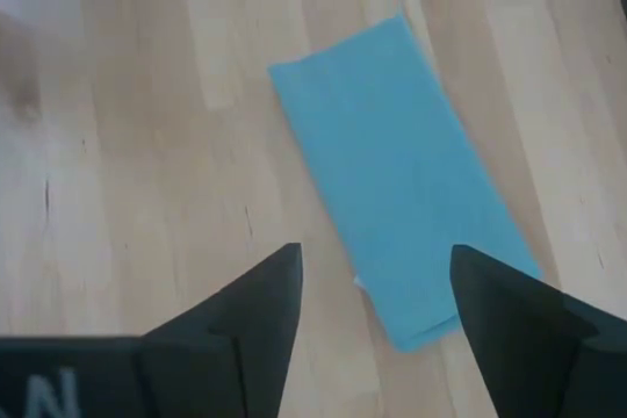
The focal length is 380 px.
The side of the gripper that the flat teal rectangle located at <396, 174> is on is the right.
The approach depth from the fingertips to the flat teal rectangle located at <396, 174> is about 17.0 centimetres.
